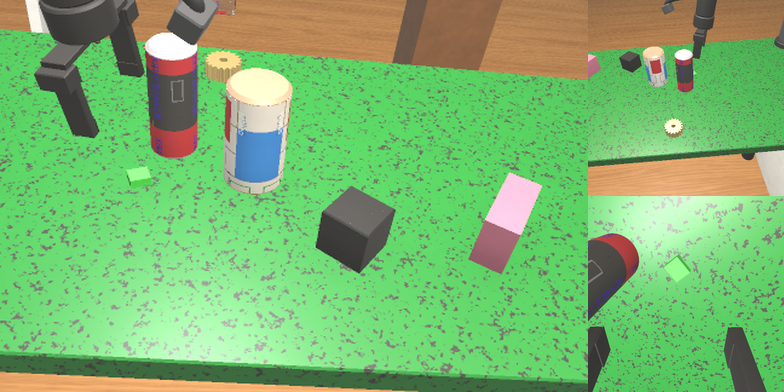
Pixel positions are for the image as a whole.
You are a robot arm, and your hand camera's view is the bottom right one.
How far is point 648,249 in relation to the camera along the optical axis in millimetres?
215

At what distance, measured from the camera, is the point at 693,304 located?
0.785ft

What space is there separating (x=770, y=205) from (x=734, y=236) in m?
0.041

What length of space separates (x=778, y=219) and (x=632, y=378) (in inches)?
11.68

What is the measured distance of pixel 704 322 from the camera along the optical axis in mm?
249

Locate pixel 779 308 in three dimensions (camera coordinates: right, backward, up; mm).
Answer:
(107, -230, -16)

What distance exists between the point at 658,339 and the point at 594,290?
0.156m

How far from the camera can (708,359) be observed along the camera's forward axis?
0.276 meters

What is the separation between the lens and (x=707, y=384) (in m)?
0.298

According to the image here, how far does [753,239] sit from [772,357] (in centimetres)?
15.9

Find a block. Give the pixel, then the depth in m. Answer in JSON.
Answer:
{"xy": [677, 268], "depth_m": 0.210}

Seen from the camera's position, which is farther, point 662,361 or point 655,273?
point 662,361

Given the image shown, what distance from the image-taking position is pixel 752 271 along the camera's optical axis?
0.703 ft

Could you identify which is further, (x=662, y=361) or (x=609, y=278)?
(x=662, y=361)

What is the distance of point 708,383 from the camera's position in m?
0.297

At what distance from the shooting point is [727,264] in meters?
0.213

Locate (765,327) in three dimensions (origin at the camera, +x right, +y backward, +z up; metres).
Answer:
(0.098, -0.243, -0.042)

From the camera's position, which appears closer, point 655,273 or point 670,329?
point 655,273
